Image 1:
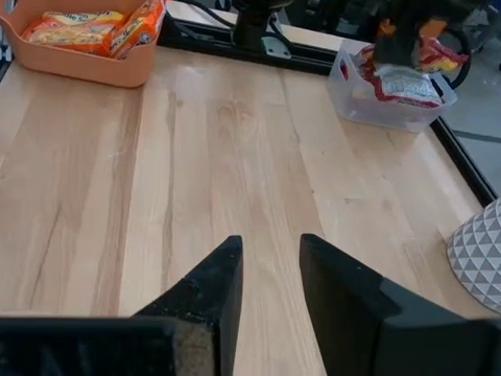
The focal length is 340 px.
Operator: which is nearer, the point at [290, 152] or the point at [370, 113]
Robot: The point at [290, 152]
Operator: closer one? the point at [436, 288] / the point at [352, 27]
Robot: The point at [436, 288]
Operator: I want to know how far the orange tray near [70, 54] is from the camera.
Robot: Roughly 433mm
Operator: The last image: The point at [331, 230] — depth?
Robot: Roughly 429mm
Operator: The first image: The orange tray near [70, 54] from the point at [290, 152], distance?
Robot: Roughly 327mm
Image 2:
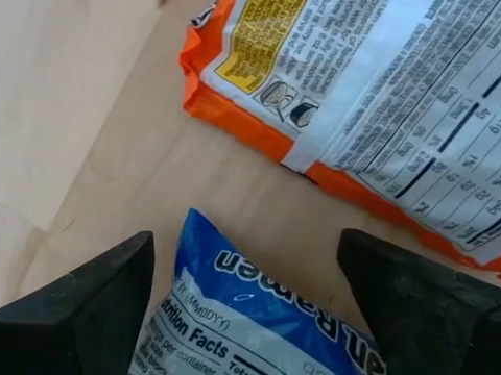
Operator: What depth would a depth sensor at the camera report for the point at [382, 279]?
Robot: Roughly 88mm
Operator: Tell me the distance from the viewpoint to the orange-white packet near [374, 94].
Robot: Roughly 82mm
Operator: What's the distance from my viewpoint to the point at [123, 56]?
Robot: Roughly 111mm
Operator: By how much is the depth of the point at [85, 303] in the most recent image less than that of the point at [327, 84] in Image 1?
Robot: 581mm
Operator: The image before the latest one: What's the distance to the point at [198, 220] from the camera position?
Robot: Roughly 382mm
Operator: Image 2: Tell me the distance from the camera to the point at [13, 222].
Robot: Roughly 114mm
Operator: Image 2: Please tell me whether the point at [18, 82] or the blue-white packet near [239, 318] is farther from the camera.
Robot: The point at [18, 82]
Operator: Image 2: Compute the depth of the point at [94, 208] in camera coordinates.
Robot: Roughly 113mm
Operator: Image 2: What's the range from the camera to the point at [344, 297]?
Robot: Roughly 109mm
